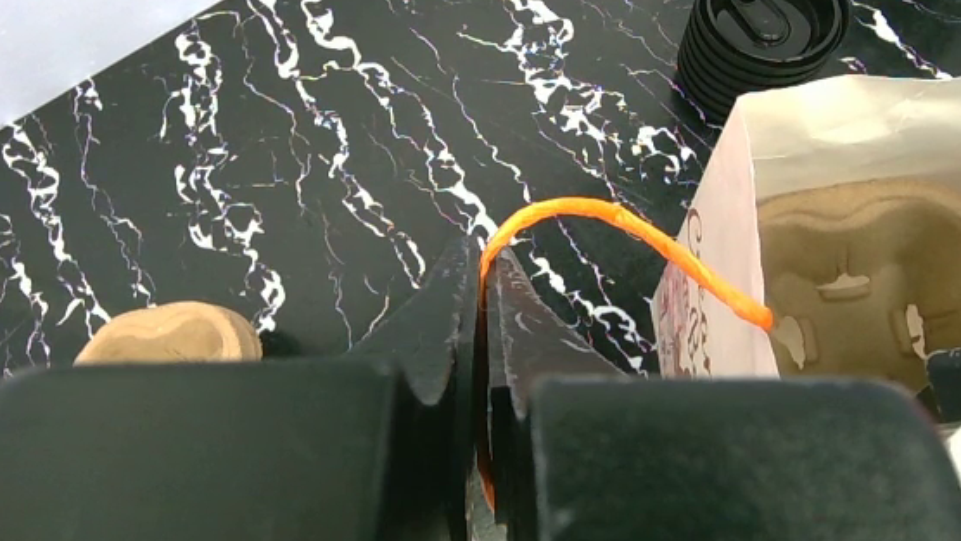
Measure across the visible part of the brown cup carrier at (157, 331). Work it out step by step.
True size ≈ 9.2 cm
Opposite edges: (97, 333), (252, 330)
Size in pixels = √((252 − 97)² + (333 − 330)²) = 155 px
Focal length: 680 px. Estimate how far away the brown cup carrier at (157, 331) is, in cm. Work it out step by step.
Distance = focal length × true size ÷ size in pixels = 680 × 9.2 ÷ 155 = 40.4 cm
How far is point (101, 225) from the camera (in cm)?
51.3
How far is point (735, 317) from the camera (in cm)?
19.7
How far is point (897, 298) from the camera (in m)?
0.26
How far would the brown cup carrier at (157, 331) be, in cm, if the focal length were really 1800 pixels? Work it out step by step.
Distance = focal length × true size ÷ size in pixels = 1800 × 9.2 ÷ 155 = 106.8 cm
